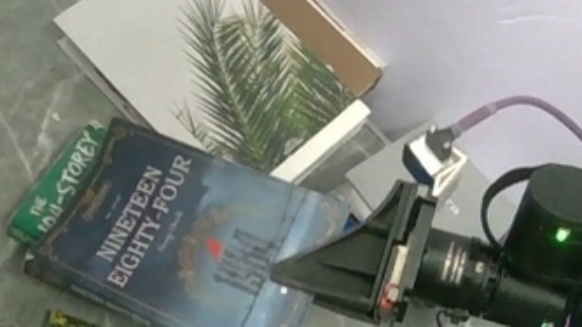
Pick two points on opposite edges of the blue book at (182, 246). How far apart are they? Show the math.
Real size ≈ 14.8 cm
Opposite edges: (148, 323), (222, 159)
Size in pixels = √((222 − 148)² + (323 − 159)²) = 180 px
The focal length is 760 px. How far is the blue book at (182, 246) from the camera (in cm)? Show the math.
Depth = focal length × real size ÷ size in pixels = 760 × 14.8 ÷ 180 = 62.5 cm
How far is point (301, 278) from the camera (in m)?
0.568
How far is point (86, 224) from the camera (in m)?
0.602
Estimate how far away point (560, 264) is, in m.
0.491
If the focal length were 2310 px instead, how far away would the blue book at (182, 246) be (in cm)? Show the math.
Depth = focal length × real size ÷ size in pixels = 2310 × 14.8 ÷ 180 = 189.9 cm
